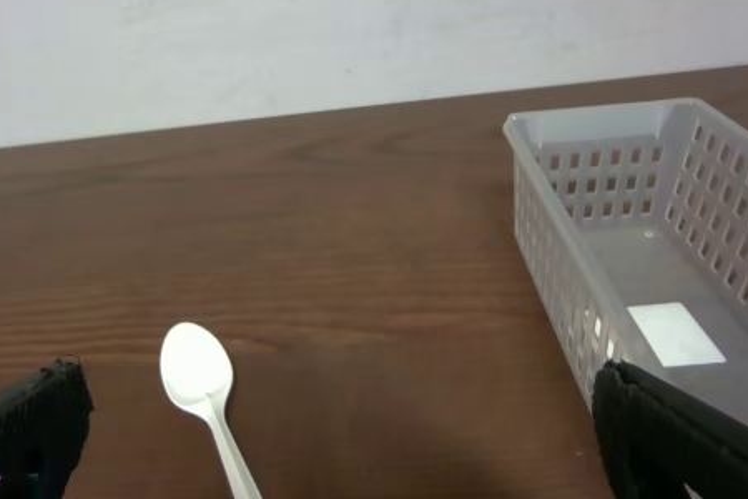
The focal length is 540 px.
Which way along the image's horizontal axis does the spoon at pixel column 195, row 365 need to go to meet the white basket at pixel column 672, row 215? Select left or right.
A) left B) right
B
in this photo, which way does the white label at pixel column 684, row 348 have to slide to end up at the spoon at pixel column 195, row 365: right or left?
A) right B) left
B
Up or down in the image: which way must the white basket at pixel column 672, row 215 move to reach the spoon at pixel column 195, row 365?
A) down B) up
A
